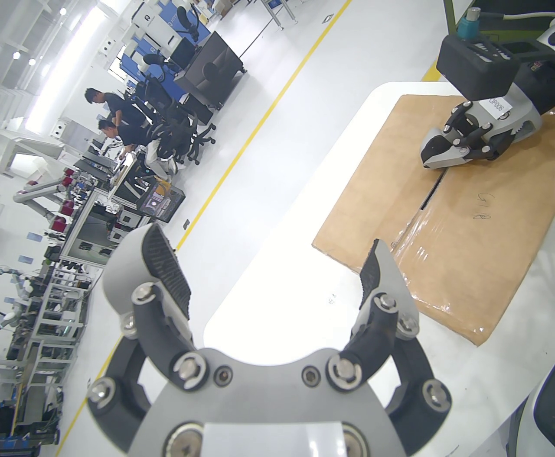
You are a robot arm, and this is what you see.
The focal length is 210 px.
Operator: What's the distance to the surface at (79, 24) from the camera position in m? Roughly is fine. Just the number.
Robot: 4.1
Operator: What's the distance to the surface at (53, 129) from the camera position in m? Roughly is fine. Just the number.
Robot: 4.4
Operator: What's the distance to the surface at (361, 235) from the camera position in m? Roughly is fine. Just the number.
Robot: 0.3
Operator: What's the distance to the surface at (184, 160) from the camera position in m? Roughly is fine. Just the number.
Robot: 3.4
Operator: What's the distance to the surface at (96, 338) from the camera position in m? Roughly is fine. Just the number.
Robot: 3.1
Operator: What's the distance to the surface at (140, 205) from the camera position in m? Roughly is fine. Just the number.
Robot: 2.6
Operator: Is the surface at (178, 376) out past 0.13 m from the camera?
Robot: no
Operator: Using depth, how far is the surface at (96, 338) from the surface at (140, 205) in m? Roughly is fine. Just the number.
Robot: 2.3
